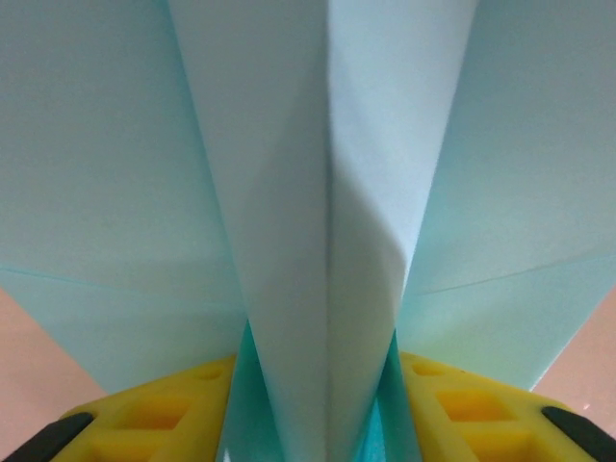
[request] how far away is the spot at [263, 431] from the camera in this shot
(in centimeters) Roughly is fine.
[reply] 9 cm
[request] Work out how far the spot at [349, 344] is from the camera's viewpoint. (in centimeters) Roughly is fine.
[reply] 8 cm
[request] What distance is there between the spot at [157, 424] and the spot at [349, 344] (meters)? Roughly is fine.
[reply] 0.04 m
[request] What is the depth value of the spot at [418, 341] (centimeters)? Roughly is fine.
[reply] 10 cm
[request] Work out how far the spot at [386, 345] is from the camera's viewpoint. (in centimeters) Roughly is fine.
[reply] 9 cm
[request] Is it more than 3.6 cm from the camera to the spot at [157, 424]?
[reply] Yes
